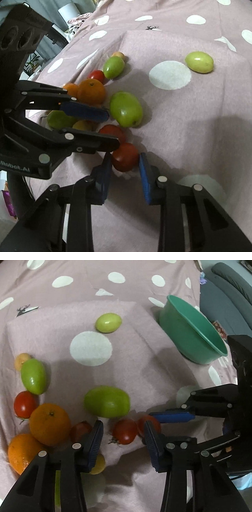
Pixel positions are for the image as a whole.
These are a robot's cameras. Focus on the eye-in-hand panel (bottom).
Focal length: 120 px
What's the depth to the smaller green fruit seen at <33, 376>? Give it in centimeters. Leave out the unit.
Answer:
10.2
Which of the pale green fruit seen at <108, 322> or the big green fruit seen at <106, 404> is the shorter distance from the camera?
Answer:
big green fruit
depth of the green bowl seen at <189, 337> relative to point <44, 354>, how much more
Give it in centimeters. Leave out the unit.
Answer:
4.9
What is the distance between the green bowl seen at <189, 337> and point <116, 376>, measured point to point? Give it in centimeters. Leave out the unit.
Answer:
15.6
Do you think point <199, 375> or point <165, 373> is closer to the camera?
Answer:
point <165, 373>
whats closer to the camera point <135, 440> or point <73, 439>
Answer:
point <73, 439>
